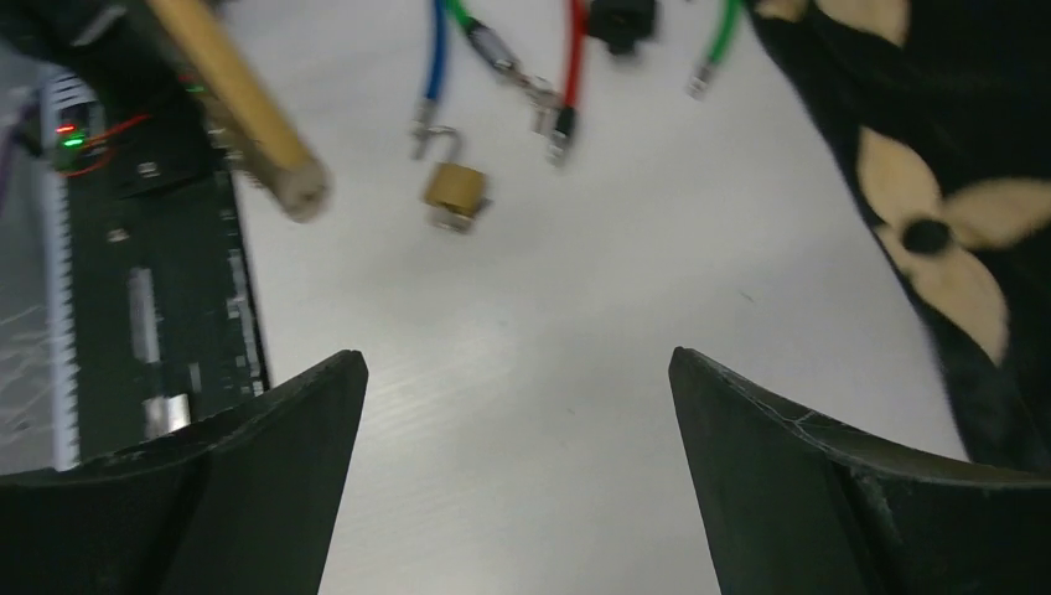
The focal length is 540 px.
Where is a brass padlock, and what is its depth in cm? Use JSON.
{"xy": [454, 197], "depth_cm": 36.6}
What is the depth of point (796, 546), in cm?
8.3
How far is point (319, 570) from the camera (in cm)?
11.7
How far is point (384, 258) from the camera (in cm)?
36.5
